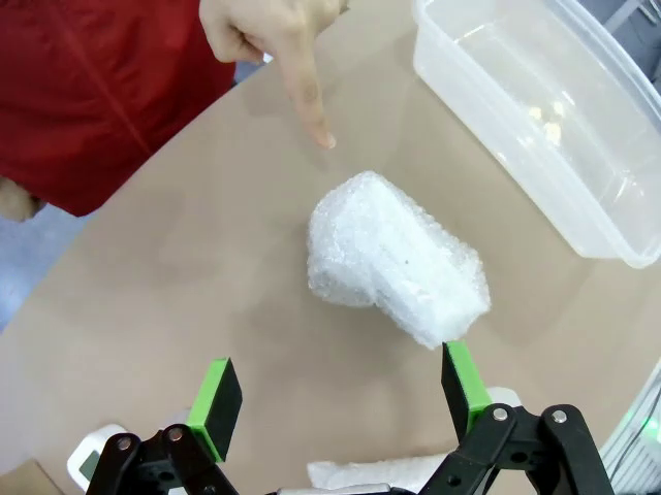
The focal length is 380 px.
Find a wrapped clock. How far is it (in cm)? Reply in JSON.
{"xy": [398, 258], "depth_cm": 26.2}
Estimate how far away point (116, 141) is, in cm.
37.4
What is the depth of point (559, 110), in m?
0.377
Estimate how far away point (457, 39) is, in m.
0.377
